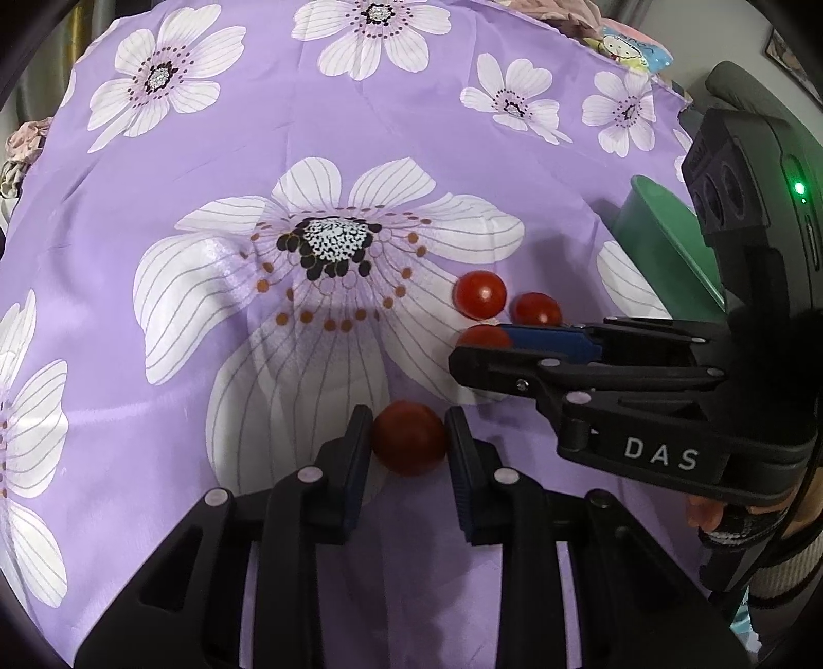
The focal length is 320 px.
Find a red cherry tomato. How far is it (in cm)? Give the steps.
Position in the image: (478, 296)
Opposite edges: (452, 295), (506, 295)
Size in pixels = 506 - 452 = 54 px
Physical size ≈ 3.0 cm
Distance = focal length * physical size / size in pixels = 320 * 3.0 / 54 = 17.8 cm
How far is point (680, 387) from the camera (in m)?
0.069
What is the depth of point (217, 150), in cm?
21.2
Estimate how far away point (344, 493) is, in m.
0.073
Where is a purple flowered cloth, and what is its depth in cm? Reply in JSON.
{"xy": [258, 200], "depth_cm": 18.2}
